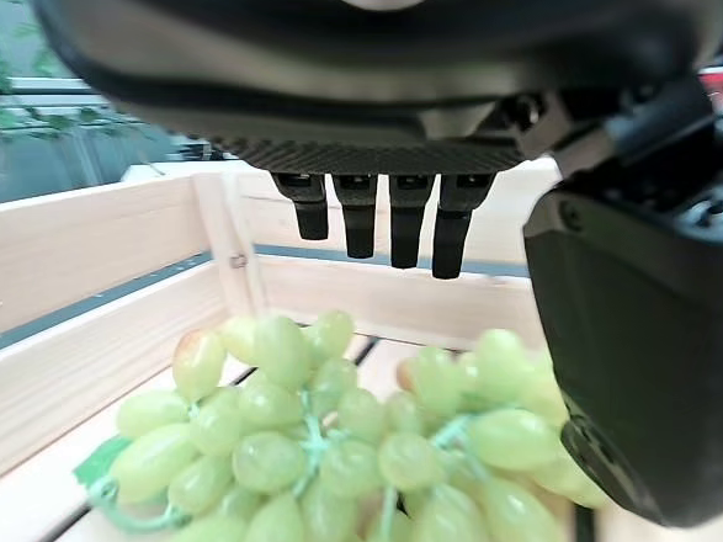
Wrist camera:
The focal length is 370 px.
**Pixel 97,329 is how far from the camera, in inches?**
9.2 in, roughly.

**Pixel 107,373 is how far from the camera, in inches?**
9.5 in, roughly.

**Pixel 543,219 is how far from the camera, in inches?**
2.4 in, roughly.

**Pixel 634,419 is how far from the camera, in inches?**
2.3 in, roughly.

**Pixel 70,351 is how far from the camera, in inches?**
8.8 in, roughly.

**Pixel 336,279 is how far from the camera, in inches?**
11.3 in, roughly.

